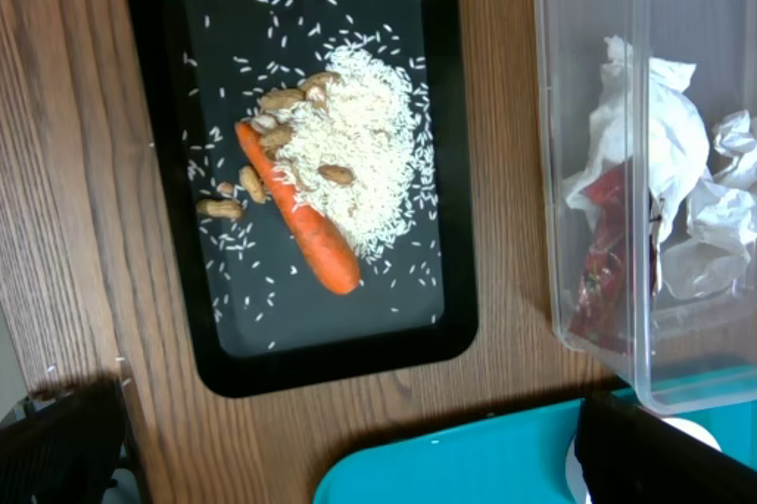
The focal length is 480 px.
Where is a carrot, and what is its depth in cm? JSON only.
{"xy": [329, 255], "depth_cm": 31.1}
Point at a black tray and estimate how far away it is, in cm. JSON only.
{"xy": [326, 336], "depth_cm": 34.5}
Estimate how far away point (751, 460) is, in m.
0.43
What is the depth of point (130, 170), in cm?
30.2
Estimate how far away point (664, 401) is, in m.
0.28
